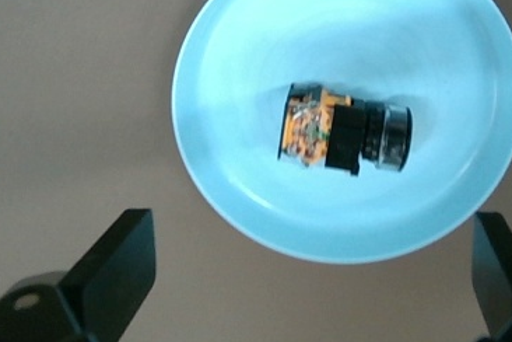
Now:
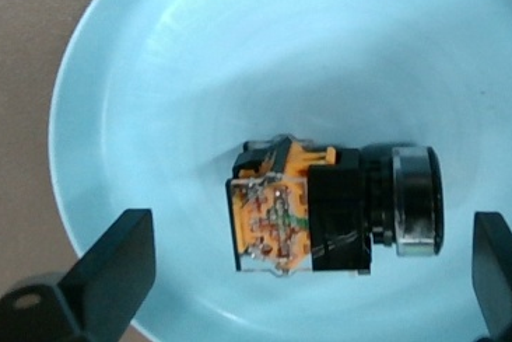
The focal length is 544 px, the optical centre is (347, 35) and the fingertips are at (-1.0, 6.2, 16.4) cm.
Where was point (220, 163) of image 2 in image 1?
[273, 93]
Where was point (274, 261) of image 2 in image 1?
[302, 157]
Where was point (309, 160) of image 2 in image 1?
[335, 100]
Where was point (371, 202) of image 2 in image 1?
[368, 132]
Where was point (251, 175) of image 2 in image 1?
[298, 102]
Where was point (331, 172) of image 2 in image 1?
[347, 110]
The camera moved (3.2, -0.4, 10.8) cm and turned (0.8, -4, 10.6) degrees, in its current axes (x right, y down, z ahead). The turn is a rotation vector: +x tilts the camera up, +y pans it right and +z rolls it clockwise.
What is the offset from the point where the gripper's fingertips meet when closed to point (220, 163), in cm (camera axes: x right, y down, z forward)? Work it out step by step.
Same point in image 1: (273, 93)
Lens distortion: small
Corrected for the turn = (273, 93) rotated by (-0.8, 4, -10.6) degrees = (324, 109)
Disparity in x = 324 - 220 = 104 px
Pixels from centre = 324 - 347 = -23 px
Depth = (focal length · move right - pixels from centre · move ahead) / disparity = (544 · 3.2 - (-23) · 10.8) / 104 = (1740.8 - (-248.4)) / 104 = 1989.2 / 104 = 19.1 cm
Right of the camera = (x - centre x) · depth / focal length = (220 - 347) · 19.1 / 544 = -4.5 cm
Down from the camera = (y - centre y) · depth / focal length = (163 - 35) · 19.1 / 544 = 4.5 cm
From the fingertips = (right, down, depth) - fingertips = (-4.5, 4.5, 19.1) - (-1.0, 6.2, 16.4) = (-3.5, -1.7, 2.7) cm
Would the fingertips close on that exact spot? no
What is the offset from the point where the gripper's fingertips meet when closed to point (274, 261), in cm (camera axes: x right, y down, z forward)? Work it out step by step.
Same point in image 1: (302, 157)
Lens distortion: small
Corrected for the turn = (302, 157) rotated by (-0.8, 4, -10.6) degrees = (364, 167)
Disparity in y = 167 - 261 = -94 px
Pixels from centre = 167 - 35 = 132 px
Depth = (focal length · move down - pixels from centre · move ahead) / disparity = (544 · (-0.4) - 132 · 10.8) / (-94) = (-217.6 - 1425.6) / (-94) = -1643.2 / (-94) = 17.5 cm
Right of the camera = (x - centre x) · depth / focal length = (274 - 347) · 17.5 / 544 = -2.3 cm
Down from the camera = (y - centre y) · depth / focal length = (261 - 35) · 17.5 / 544 = 7.3 cm
From the fingertips = (right, down, depth) - fingertips = (-2.3, 7.3, 17.5) - (-1.0, 6.2, 16.4) = (-1.3, 1.1, 1.1) cm
Would the fingertips close on that exact spot? maybe
